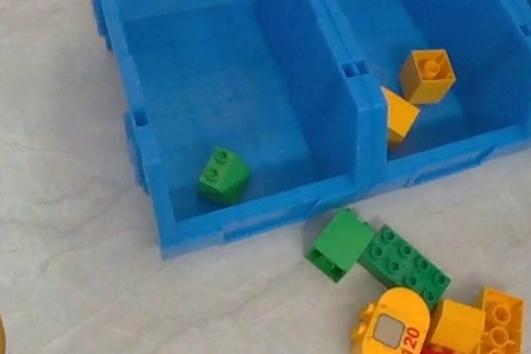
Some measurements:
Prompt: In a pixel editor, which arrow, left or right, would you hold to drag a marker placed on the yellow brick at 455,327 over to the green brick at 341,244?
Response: left

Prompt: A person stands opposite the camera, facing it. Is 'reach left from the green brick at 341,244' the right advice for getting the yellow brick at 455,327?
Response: yes

